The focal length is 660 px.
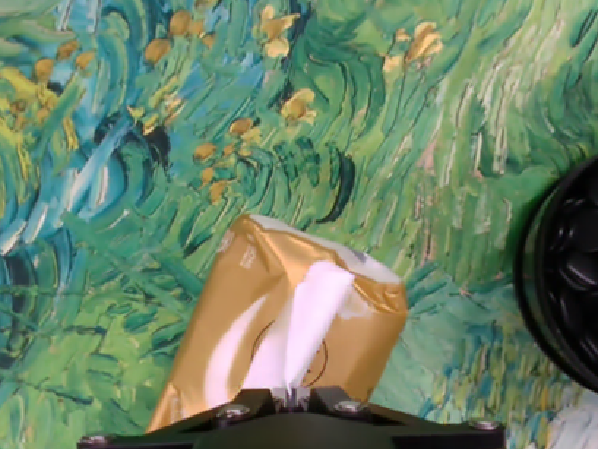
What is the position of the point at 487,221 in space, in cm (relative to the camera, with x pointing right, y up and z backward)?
(10.4, 0.2, -36.4)

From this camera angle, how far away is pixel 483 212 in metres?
0.365

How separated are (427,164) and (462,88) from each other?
0.157ft

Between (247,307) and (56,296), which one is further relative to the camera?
(56,296)

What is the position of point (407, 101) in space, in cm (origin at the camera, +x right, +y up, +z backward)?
(6.1, 6.9, -37.5)

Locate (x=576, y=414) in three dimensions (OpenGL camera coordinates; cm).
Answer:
(14.7, -10.0, -35.0)

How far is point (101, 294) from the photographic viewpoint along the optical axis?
37.2 centimetres

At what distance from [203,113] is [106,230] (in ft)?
0.286

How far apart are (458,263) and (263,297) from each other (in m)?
0.118

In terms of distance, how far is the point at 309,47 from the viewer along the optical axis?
382 mm

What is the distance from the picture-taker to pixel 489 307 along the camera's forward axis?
359 mm

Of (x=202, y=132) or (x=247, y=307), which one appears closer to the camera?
(x=247, y=307)

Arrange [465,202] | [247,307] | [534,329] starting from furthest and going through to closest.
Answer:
[465,202] → [534,329] → [247,307]

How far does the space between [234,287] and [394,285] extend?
0.252ft

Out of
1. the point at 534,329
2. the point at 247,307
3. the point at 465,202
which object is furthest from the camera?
the point at 465,202

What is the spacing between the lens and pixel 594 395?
351 mm

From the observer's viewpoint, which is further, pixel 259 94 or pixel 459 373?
pixel 259 94

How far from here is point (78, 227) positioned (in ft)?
1.238

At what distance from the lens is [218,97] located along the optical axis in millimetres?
382

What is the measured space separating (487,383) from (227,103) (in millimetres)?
212

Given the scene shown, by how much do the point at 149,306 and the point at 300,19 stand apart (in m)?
0.185

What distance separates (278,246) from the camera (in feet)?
1.034

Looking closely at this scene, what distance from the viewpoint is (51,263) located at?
37.6 cm
